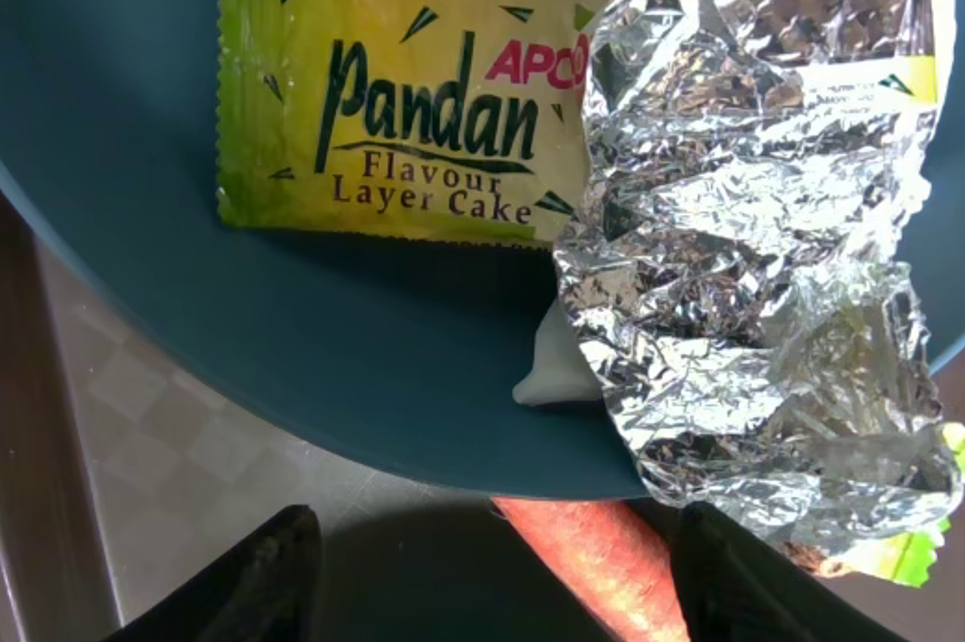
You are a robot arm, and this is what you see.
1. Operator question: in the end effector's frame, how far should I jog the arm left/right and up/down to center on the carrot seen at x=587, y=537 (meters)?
right: 0.020 m, down: 0.028 m
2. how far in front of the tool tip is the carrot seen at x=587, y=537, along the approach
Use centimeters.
2.7 cm
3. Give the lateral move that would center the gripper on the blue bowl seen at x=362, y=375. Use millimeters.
left: 23 mm
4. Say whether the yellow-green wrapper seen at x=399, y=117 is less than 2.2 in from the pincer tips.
no
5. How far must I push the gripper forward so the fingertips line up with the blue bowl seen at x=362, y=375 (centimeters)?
1.9 cm
